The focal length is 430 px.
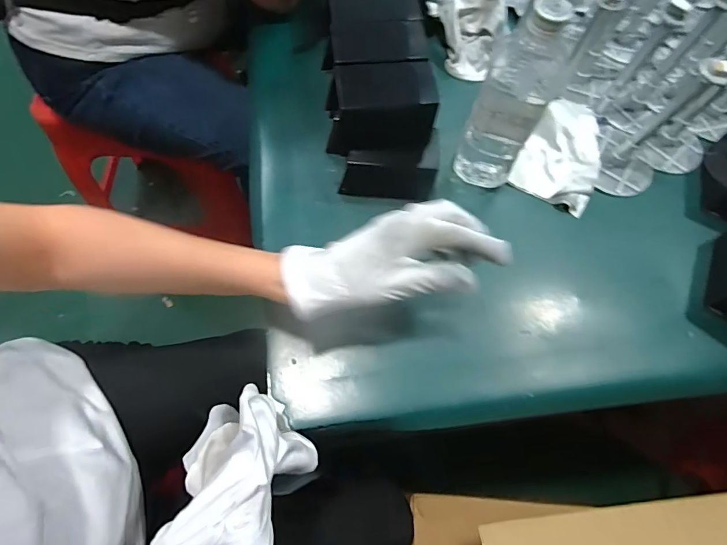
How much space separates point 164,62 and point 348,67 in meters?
0.432

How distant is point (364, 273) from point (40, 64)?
0.668m

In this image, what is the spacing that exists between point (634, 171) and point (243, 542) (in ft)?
1.824

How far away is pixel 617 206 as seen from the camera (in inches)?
19.74

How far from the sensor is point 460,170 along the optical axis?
1.651 feet

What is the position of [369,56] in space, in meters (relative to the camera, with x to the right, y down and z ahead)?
(0.006, -0.210, 0.416)

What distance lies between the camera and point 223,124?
649 mm

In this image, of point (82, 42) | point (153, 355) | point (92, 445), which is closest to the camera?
point (92, 445)

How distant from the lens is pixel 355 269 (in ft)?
1.084

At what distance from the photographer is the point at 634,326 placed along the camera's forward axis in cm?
45.8

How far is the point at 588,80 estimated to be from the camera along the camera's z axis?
56.1 centimetres

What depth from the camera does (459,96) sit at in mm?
557

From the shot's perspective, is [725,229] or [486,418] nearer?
[486,418]

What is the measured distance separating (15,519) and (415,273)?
32.3cm

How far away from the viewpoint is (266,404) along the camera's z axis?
338mm

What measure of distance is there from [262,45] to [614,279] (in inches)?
20.86

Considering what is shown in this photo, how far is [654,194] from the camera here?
1.693ft

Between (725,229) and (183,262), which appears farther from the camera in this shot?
(725,229)

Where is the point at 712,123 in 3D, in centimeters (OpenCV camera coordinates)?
(46.3, -19.7, 56.7)

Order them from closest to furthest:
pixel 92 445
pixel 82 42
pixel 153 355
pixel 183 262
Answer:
pixel 183 262, pixel 92 445, pixel 153 355, pixel 82 42

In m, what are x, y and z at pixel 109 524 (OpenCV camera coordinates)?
(-0.219, 0.217, 0.369)

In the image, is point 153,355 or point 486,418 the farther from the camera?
point 153,355

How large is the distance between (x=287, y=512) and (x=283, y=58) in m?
0.591
